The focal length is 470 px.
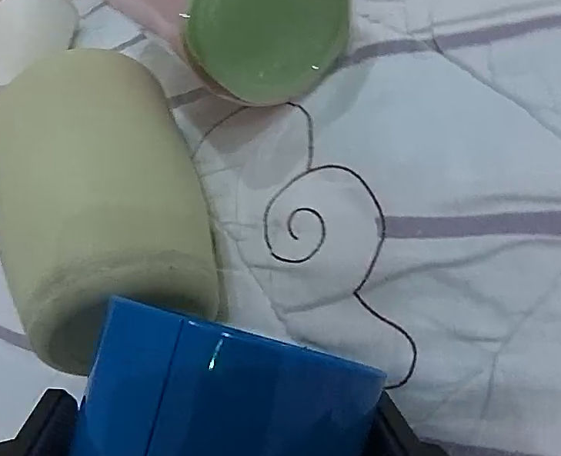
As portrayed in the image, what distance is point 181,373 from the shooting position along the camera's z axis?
0.075m

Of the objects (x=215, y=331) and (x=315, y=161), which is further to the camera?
(x=315, y=161)

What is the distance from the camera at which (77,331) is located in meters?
0.116

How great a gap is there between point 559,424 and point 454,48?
113 mm

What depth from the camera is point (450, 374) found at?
0.106m

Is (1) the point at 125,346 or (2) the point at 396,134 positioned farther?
(2) the point at 396,134

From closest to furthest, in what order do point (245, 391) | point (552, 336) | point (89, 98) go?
point (245, 391)
point (552, 336)
point (89, 98)

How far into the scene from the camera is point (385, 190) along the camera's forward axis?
136mm

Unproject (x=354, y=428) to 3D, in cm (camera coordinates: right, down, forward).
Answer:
(1.6, 3.9, 8.8)

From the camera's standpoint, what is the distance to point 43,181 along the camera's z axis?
0.124m

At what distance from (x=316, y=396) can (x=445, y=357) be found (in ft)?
0.146

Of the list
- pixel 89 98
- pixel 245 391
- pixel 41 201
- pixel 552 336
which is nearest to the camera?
pixel 245 391

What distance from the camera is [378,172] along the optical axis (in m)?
0.139

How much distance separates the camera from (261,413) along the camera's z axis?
7.5 centimetres

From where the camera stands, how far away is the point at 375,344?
4.73 inches

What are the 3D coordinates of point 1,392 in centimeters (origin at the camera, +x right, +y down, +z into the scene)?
(-14.8, 8.6, 21.1)

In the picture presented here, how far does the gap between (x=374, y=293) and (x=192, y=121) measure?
11.4cm

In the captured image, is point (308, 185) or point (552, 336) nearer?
point (552, 336)

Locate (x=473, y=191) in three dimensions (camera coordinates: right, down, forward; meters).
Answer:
(0.052, -0.011, 0.121)

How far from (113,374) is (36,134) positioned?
9.0 centimetres

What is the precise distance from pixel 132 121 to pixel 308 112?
0.198 ft

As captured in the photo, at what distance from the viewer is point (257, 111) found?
0.584ft

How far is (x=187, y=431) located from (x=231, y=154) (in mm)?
121
